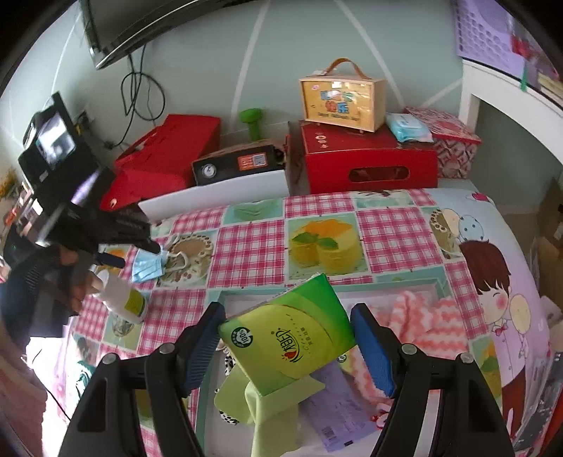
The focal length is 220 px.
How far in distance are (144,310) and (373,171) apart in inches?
21.16

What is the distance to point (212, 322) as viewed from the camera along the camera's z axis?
9.9 centimetres

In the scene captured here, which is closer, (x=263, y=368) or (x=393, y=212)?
(x=263, y=368)

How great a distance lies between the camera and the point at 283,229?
0.360 metres

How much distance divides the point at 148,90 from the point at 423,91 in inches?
35.69

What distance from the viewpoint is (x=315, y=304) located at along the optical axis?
0.351 feet

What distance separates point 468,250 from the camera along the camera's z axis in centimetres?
26.4

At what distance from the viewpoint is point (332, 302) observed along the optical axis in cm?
10.9

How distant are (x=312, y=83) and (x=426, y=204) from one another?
39.4 cm

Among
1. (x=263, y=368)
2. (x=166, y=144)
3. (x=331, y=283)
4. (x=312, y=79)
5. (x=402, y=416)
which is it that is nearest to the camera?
(x=402, y=416)

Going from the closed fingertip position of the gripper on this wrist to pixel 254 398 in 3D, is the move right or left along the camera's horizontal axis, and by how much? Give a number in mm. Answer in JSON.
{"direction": "left", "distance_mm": 29}

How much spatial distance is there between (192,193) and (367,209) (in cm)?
37.5

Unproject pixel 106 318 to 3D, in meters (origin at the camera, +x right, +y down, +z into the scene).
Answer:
(-0.369, 0.145, 0.312)

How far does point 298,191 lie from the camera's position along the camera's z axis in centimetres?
51.1

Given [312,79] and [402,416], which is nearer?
[402,416]

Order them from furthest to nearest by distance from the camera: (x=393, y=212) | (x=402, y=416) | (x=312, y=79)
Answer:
1. (x=312, y=79)
2. (x=393, y=212)
3. (x=402, y=416)

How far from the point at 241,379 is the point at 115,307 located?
0.756 ft

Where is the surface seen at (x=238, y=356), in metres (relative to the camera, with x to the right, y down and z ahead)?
(-0.024, 0.055, 0.098)

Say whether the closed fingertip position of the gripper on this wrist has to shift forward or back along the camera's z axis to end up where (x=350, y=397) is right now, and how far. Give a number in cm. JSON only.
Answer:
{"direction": "forward", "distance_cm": 4.6}

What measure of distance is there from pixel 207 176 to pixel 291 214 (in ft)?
0.683

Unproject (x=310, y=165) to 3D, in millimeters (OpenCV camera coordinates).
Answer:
(53, -176, 438)

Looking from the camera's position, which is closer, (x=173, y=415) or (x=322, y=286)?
(x=173, y=415)

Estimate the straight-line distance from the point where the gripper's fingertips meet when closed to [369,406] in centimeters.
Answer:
15.9

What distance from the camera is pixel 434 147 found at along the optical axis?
0.399 meters

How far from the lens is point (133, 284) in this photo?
354mm

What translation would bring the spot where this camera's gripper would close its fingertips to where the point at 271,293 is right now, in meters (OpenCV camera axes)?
(-0.020, 0.021, 0.143)

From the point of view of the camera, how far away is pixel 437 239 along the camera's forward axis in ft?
0.959
